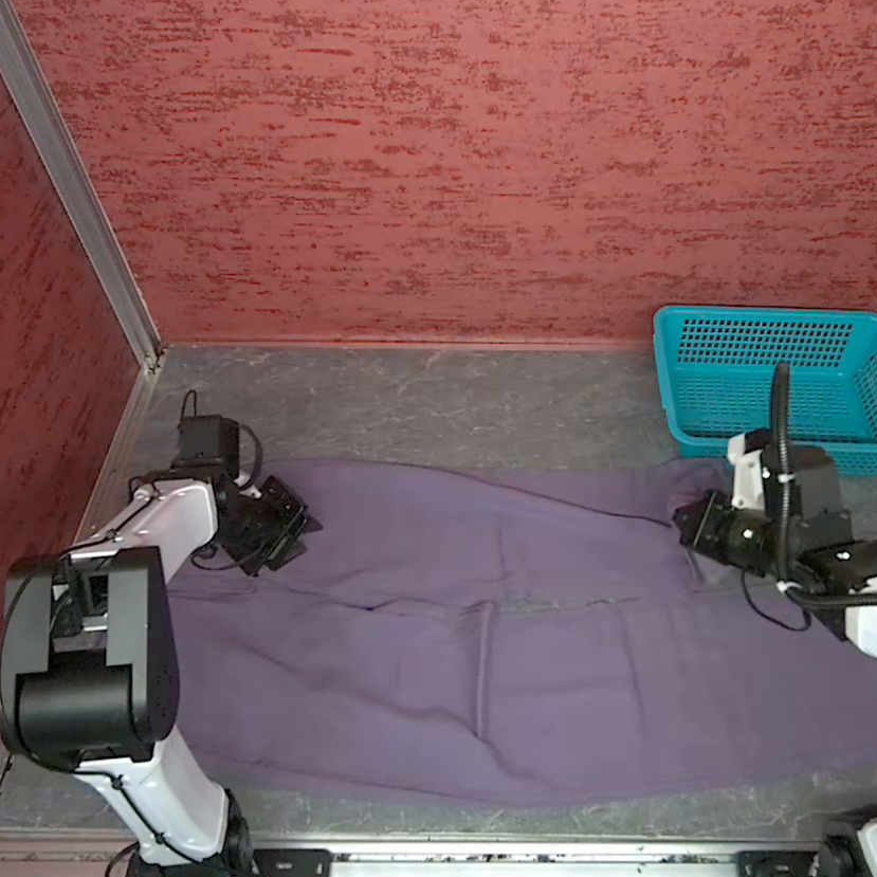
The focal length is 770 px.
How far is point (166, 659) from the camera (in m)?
0.517
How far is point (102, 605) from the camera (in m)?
0.527
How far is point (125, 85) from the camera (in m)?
0.933
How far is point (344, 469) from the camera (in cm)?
108.5
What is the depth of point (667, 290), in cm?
118.3
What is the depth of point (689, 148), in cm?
99.1
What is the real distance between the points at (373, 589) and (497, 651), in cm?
17.3
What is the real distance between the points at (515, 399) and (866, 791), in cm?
66.6
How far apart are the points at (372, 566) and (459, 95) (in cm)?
59.5
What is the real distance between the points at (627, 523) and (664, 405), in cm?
16.7
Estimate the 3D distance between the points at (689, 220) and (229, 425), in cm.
68.3
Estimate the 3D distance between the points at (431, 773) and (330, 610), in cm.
22.4
